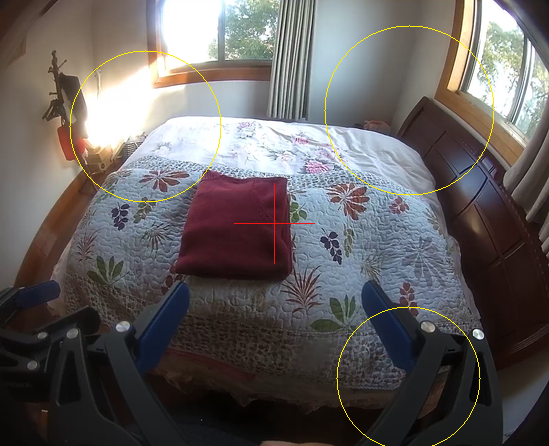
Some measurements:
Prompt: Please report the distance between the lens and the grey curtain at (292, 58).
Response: Roughly 139 cm.

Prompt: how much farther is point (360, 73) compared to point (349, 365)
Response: Roughly 108 cm.

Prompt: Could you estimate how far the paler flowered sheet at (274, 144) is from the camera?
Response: Roughly 119 cm.

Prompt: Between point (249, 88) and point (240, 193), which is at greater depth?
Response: Point (249, 88).

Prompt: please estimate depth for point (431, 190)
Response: Roughly 89 cm.

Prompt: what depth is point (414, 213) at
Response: Roughly 59 cm.

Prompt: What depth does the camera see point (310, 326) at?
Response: Roughly 39 cm.

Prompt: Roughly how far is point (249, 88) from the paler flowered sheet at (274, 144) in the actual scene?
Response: Roughly 108 cm.

